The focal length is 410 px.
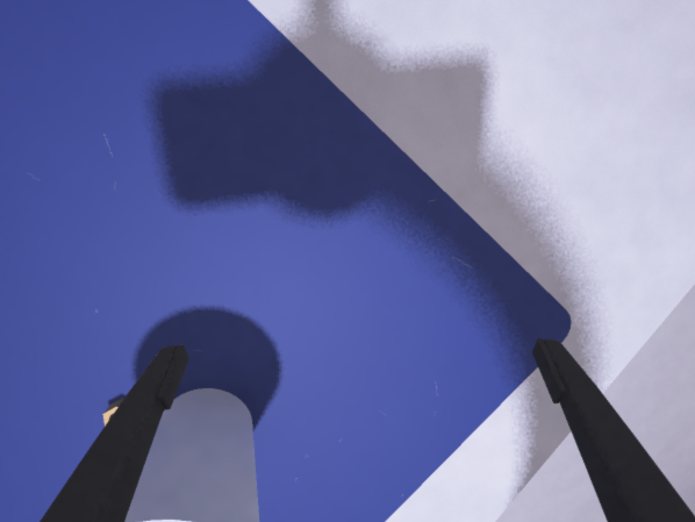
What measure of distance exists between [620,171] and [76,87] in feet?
1.016

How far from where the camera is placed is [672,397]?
1218mm

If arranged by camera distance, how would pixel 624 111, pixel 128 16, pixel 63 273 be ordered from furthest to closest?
pixel 624 111 > pixel 63 273 > pixel 128 16

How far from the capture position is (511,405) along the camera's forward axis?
0.296 meters

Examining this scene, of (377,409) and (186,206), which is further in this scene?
(377,409)

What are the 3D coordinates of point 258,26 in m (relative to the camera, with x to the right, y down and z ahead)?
(-0.044, -0.116, 0.205)

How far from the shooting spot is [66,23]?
0.194 m

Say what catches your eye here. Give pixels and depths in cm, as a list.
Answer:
- cup [198,478]: 17.8 cm

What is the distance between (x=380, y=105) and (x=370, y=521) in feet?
0.964

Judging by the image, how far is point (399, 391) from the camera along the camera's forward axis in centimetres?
27.7

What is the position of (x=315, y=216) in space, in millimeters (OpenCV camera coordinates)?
(-19, -25, 236)

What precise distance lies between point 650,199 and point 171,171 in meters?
0.295

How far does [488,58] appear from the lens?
226 millimetres

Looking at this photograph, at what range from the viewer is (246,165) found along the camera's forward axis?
0.731 ft

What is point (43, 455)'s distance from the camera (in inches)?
9.91

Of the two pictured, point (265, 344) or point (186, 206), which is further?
point (265, 344)

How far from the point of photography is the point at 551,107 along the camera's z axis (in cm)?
23.9

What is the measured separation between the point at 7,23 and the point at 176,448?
21.1 cm
